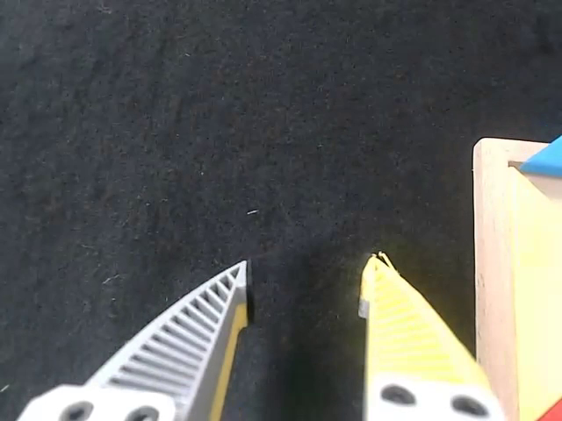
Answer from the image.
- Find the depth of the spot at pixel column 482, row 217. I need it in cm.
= 15.6
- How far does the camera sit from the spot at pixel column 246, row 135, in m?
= 0.175
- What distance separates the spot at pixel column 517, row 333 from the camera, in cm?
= 14.1
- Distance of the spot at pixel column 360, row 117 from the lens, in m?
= 0.175
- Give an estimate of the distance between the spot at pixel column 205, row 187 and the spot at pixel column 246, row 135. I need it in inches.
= 1.2
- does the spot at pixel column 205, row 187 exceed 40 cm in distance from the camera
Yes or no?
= No.
